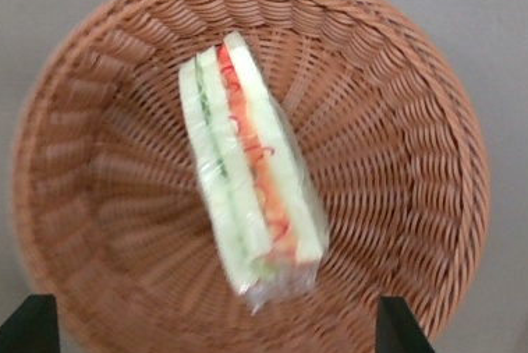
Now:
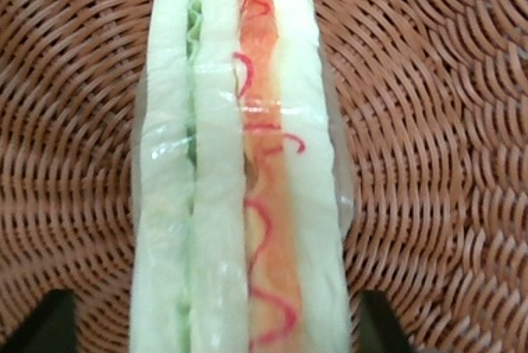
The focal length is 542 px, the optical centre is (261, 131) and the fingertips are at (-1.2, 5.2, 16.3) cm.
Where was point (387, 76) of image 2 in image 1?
[325, 88]
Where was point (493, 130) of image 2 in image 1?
[396, 97]
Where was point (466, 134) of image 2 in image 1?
[385, 104]
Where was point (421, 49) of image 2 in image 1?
[339, 65]
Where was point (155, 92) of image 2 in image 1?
[198, 148]
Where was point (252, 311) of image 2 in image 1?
[269, 230]
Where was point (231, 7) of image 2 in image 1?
[221, 91]
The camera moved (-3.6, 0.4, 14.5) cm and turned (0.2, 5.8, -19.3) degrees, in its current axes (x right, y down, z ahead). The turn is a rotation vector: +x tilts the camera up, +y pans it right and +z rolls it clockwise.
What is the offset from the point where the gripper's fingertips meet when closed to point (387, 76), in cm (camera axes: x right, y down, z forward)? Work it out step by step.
In image 1: (325, 88)
Lens distortion: small
With the camera's turn undone = (325, 88) rotated by (-0.2, -5.8, 19.3) degrees = (281, 104)
Shift in x = 281 − 387 = -106 px
Pixels from centre = 281 − 261 = 20 px
Depth = (focal length × move right − pixels from centre × move ahead) / shift = (542 × (-3.6) − 20 × 14.5) / (-106) = (-1951.2 − 290) / (-106) = -2241.2 / (-106) = 21.1 cm
Right of the camera = (x − centre x) × depth / focal length = (387 − 261) × 21.1 / 542 = 4.9 cm
Down from the camera = (y − centre y) × depth / focal length = (76 − 131) × 21.1 / 542 = -2.1 cm
From the fingertips = (right, down, depth) − fingertips = (4.9, -2.1, 21.1) − (-1.2, 5.2, 16.3) = (6.1, -7.3, 4.8) cm
Is that point where the fingertips would close? no
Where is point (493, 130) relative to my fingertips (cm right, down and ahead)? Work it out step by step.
In image 1: (396, 97)
Lens distortion: small
With the camera's turn undone = (396, 97) rotated by (-0.2, -5.8, 19.3) degrees = (343, 136)
Shift in x = 343 − 493 = -150 px
Pixels from centre = 343 − 261 = 82 px
Depth = (focal length × move right − pixels from centre × move ahead) / shift = (542 × (-3.6) − 82 × 14.5) / (-150) = (-1951.2 − 1189) / (-150) = -3140.2 / (-150) = 20.9 cm
Right of the camera = (x − centre x) × depth / focal length = (493 − 261) × 20.9 / 542 = 8.9 cm
Down from the camera = (y − centre y) × depth / focal length = (130 − 131) × 20.9 / 542 = 0.0 cm
From the fingertips = (right, down, depth) − fingertips = (8.9, 0.0, 20.9) − (-1.2, 5.2, 16.3) = (10.1, -5.2, 4.6) cm
Is that point where the fingertips would close? no
